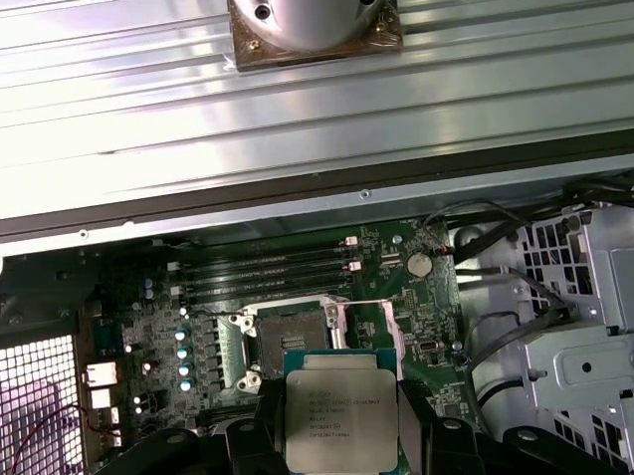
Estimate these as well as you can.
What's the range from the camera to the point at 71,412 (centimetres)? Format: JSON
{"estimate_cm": 28.4}
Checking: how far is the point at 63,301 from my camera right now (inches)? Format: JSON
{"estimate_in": 10.4}
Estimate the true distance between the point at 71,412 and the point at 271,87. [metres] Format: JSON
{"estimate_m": 0.316}
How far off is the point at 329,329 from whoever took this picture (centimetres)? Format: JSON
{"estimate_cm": 32.6}
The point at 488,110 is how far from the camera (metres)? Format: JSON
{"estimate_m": 0.361}
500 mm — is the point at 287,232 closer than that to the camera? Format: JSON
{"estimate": true}
